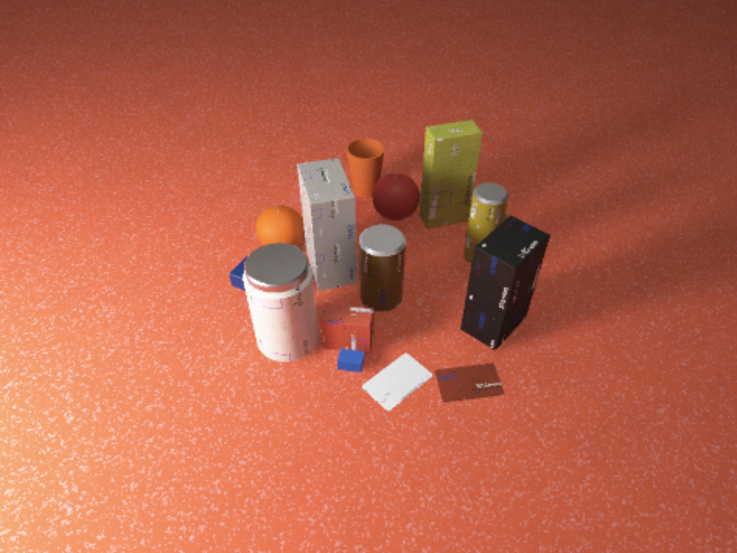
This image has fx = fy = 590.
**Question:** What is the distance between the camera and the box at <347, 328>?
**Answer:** 0.803 metres

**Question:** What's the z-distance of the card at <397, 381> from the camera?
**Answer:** 0.802 metres

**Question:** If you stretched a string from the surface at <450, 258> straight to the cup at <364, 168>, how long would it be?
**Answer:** 0.220 metres

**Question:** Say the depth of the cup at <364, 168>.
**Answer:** 1.037 metres

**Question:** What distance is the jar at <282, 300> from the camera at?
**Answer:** 0.733 metres

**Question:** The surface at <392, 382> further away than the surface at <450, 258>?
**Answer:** No

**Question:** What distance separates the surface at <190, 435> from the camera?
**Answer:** 0.746 metres

